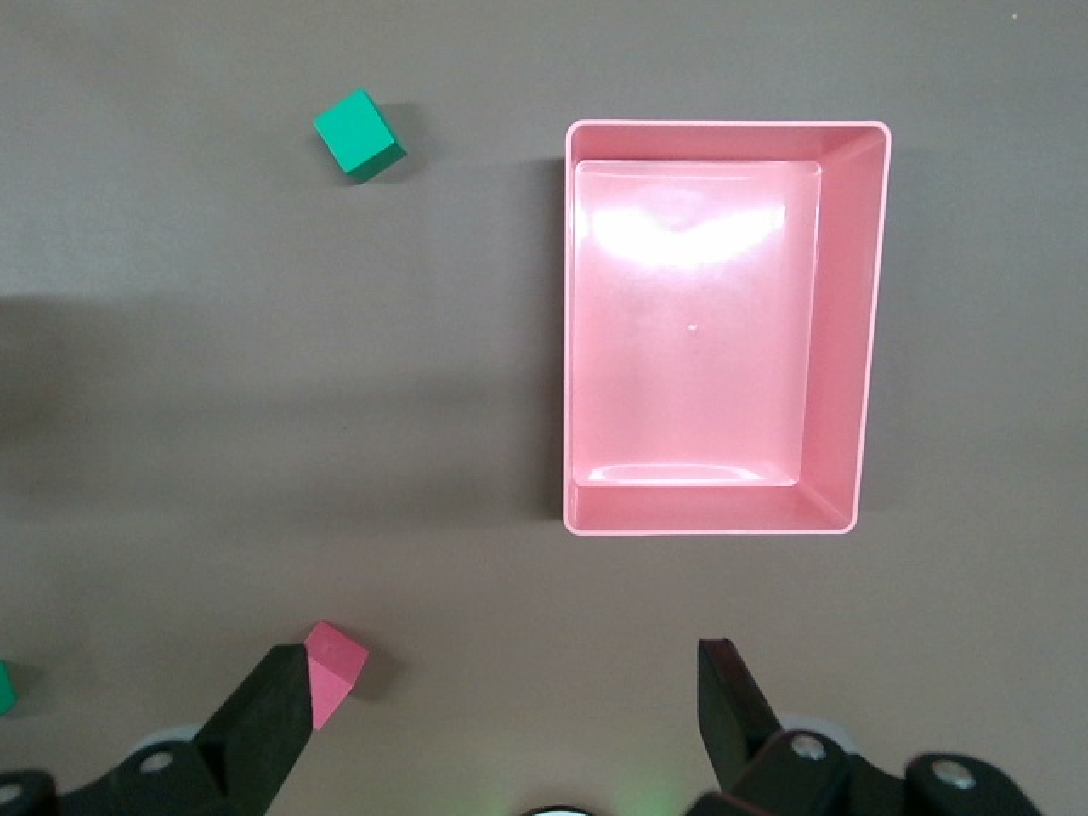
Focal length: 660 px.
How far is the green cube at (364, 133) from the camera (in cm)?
52.2
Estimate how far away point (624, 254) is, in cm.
59.1
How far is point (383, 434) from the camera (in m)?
0.623
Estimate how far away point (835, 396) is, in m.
0.560
